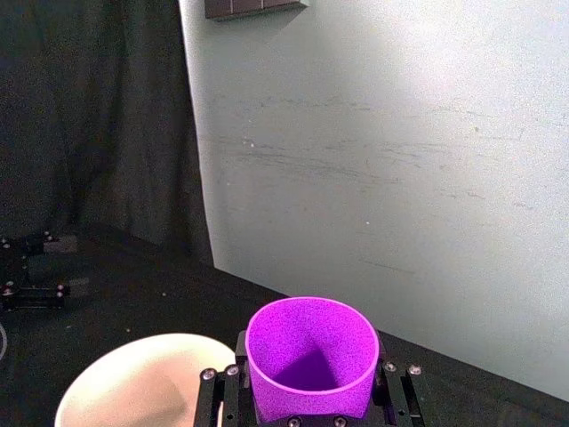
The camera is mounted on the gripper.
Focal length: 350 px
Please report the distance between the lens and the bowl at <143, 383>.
around 12.3 inches
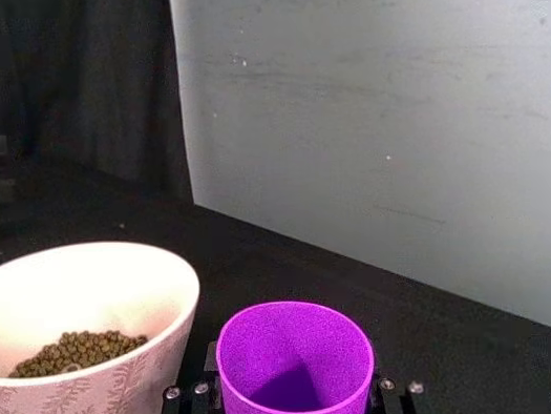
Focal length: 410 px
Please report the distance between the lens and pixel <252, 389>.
around 6.5 inches
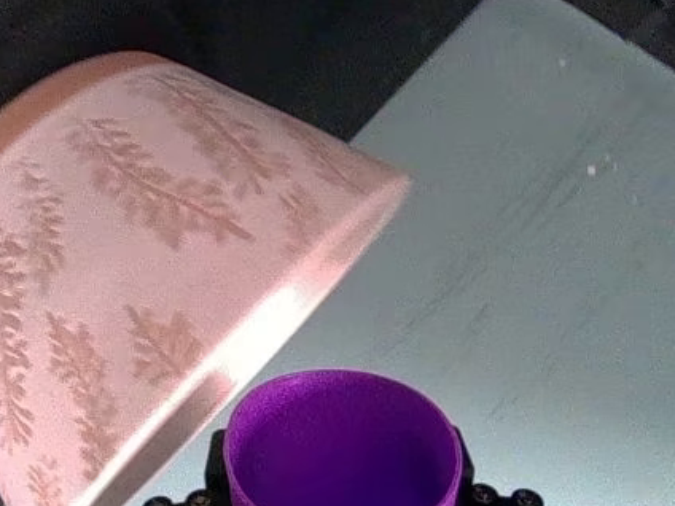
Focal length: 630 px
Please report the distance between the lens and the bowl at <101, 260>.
around 4.6 inches
